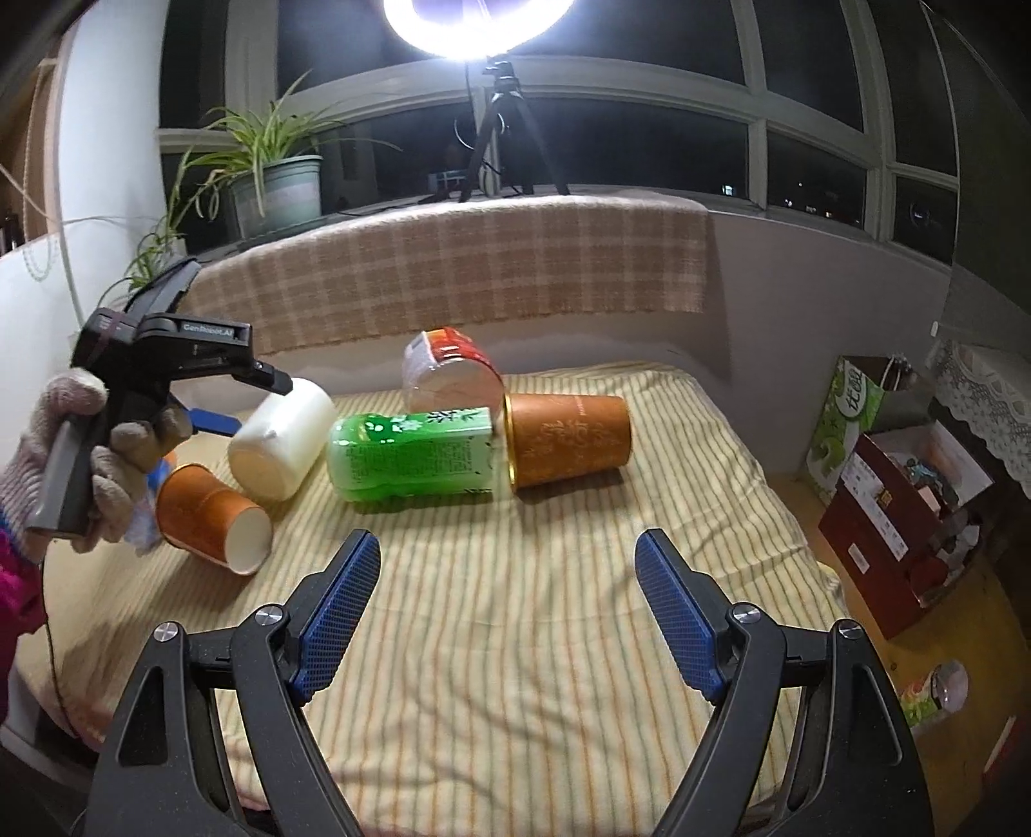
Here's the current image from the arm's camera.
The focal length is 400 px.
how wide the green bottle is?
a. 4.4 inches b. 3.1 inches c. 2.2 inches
c
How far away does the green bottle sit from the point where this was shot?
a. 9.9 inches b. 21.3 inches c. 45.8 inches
a
